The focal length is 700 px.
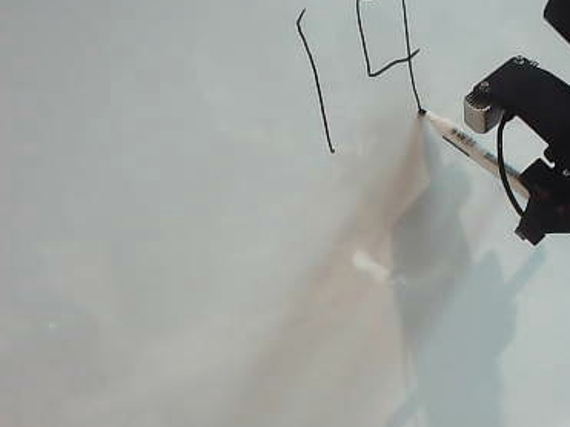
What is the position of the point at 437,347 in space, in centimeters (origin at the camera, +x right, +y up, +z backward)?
(13.8, -12.3, -62.0)

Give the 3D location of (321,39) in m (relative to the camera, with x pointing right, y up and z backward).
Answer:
(0.029, 0.133, -0.543)

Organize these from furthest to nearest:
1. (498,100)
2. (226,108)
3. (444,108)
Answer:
(444,108) > (226,108) > (498,100)

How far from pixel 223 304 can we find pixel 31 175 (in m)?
0.16

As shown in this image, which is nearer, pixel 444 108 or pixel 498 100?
pixel 498 100

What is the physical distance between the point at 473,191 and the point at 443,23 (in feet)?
0.47

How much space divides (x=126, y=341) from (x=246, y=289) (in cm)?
9.6

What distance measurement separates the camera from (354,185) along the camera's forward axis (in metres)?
0.57

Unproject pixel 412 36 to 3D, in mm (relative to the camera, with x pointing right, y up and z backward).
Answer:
(103, 143, -565)

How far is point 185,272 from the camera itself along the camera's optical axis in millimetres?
539

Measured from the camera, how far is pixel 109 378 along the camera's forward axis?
53.3cm

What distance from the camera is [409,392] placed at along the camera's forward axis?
24.34 inches

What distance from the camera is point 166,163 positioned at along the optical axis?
1.714 ft

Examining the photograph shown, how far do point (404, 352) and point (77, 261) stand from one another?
0.28 meters

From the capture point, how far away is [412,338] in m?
0.61

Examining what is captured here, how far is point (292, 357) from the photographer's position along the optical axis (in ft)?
1.89

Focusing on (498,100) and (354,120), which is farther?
(354,120)

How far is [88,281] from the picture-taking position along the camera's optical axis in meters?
0.52

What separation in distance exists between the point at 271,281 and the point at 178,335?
82 mm

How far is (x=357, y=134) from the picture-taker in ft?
1.85

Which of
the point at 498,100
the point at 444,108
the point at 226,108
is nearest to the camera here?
the point at 498,100

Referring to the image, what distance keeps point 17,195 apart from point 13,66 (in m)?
0.08

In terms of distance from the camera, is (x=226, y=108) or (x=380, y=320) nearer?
(x=226, y=108)
